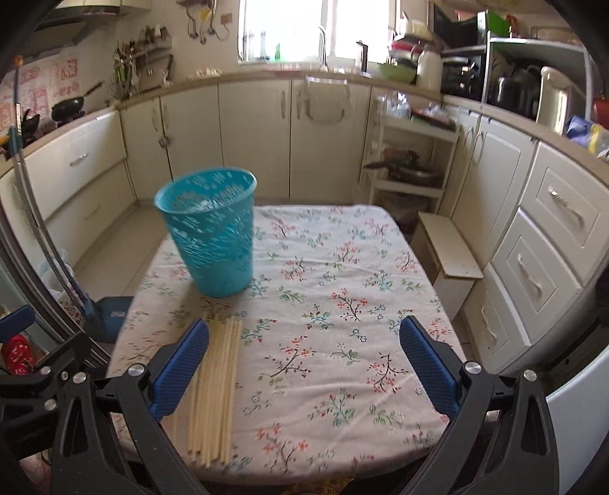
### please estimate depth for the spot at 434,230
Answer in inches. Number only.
31.3

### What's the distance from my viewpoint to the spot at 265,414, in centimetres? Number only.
20.8

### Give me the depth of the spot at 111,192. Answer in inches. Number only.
41.2

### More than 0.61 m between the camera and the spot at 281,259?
no

